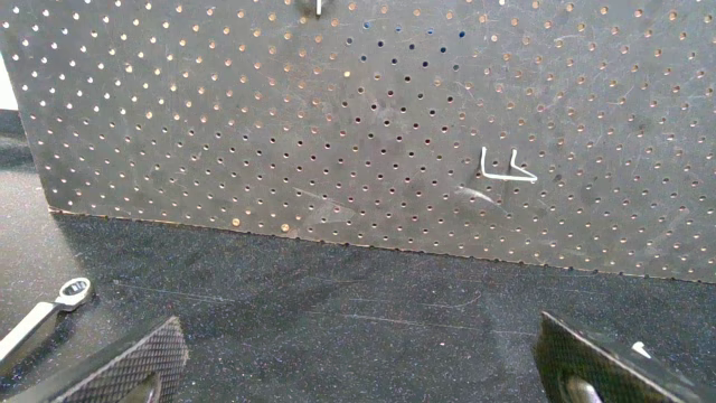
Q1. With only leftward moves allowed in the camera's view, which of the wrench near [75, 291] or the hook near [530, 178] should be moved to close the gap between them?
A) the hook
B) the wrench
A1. A

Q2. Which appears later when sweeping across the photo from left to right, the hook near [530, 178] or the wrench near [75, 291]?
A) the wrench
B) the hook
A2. B

